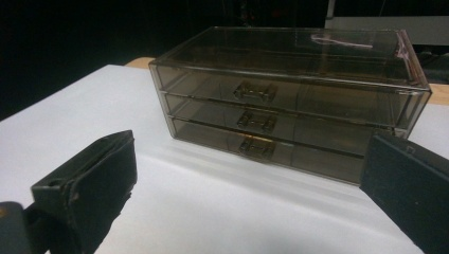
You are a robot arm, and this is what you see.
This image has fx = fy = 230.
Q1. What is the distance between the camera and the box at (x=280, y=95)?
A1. 0.193 m.

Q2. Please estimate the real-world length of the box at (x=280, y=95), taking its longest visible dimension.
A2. 0.233 m.

